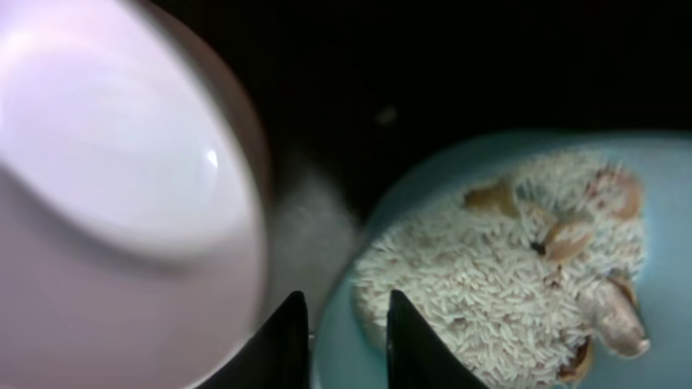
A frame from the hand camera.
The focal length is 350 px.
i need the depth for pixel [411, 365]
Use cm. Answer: I'd estimate 6.2 centimetres.
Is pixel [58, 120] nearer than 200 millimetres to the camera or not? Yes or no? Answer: yes
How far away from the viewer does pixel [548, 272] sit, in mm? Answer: Estimated at 117 millimetres.
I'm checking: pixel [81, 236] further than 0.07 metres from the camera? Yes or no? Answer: yes
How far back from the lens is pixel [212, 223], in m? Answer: Pixel [212, 223] sits about 0.125 metres away.
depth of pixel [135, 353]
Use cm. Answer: Looks like 11.0 centimetres.
